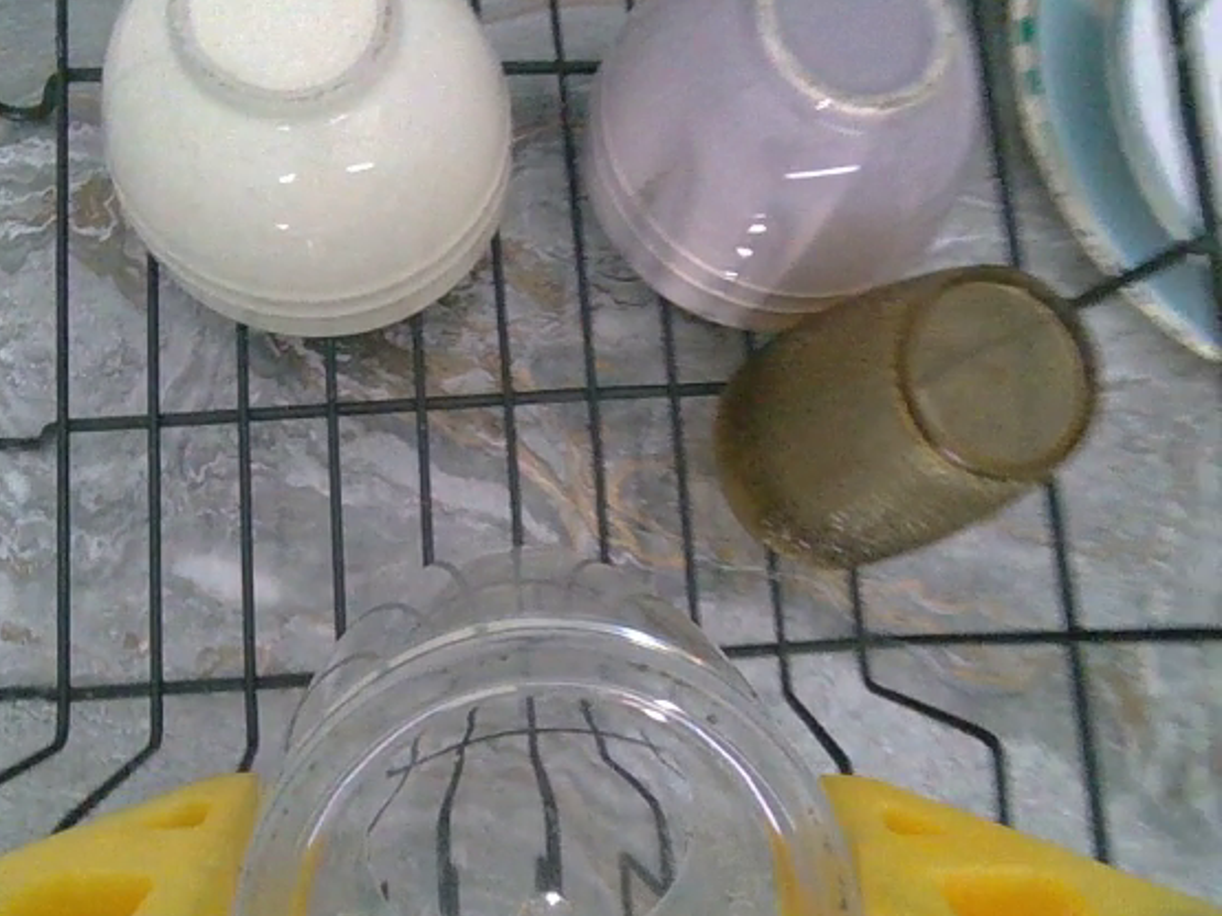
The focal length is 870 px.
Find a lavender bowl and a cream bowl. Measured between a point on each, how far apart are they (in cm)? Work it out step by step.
Lavender bowl: at (782, 135), depth ≈ 21.1 cm
Cream bowl: at (309, 146), depth ≈ 20.1 cm
Offset across the image ≈ 11.4 cm
Depth offset = 21.1 - 20.1 = 1.0 cm
Total distance = √(offset across the image² + depth offset²) = √(11.4² + 1.0²) = 11.4 cm
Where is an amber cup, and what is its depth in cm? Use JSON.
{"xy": [908, 410], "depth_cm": 18.3}
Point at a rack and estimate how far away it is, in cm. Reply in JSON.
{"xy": [474, 421], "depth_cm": 27.9}
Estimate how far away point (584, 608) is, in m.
0.086
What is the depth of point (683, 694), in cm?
8.0
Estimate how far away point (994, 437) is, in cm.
18.4
